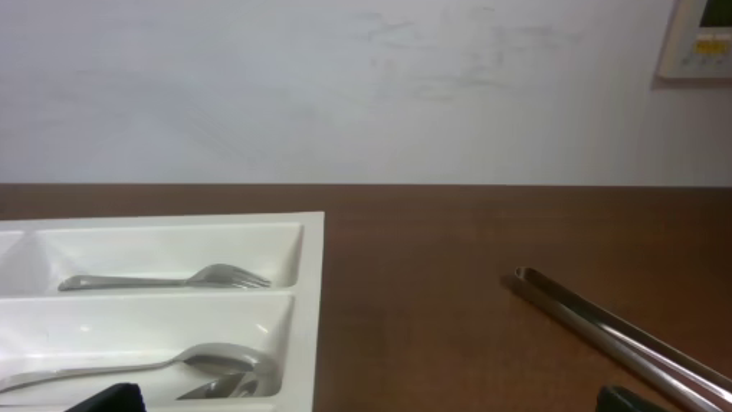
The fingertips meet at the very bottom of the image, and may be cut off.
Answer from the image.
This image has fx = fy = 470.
The gripper tips — how far from the fork? A rough figure will do. about 0.35 m
Which side of the fingers is the tray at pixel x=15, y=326 on, and how far over? A rough figure will do. 0.25 m to the left
Report the distance the spoon at pixel x=216, y=359 lies ahead of the fingertips along the gripper's heading. A rough figure will do. about 0.19 m
Does the TCP fall short of the tray after 0.1 m along its heading? Answer yes or no. yes
is the gripper right of the spoon at pixel x=216, y=359
Answer yes or no. yes
